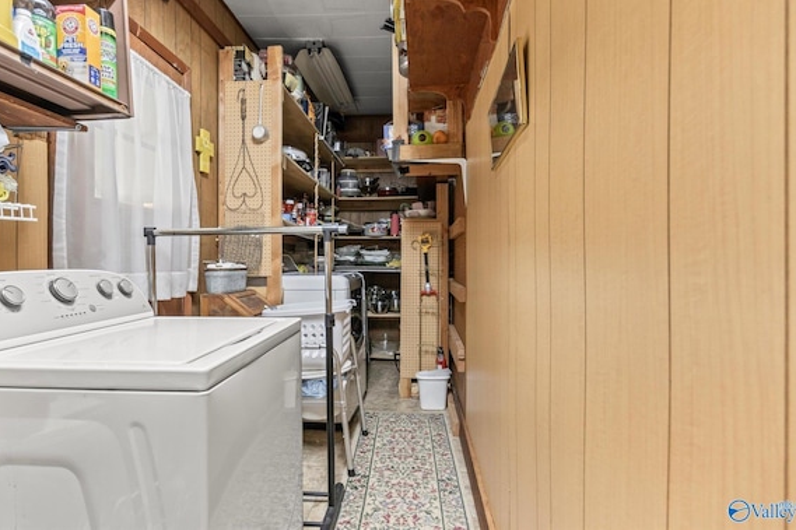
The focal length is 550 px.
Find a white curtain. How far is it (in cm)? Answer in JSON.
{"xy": [130, 189], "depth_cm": 216.4}
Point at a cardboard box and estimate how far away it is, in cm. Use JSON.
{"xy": [79, 44], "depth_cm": 145.2}
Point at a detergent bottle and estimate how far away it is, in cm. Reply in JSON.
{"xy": [108, 55], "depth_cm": 152.8}
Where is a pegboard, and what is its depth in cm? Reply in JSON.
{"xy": [249, 171], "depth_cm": 292.5}
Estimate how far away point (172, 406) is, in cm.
108.1
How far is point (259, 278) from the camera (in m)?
2.896
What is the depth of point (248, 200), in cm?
291.2
